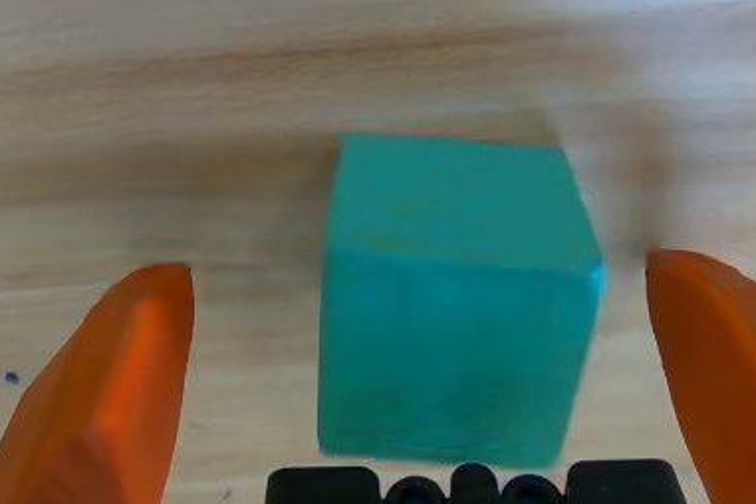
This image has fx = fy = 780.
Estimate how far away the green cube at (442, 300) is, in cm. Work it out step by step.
True size ≈ 3.8 cm
Endpoints: (324, 292), (596, 311)
Size in the image = √((596 - 324)² + (311 - 292)²) = 273 px
Distance from the camera = focal length × true size / size in the image = 780 × 3.8 / 273 = 10.9 cm
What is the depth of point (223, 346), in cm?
16.9
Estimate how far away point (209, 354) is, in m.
0.170
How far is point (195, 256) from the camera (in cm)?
15.7
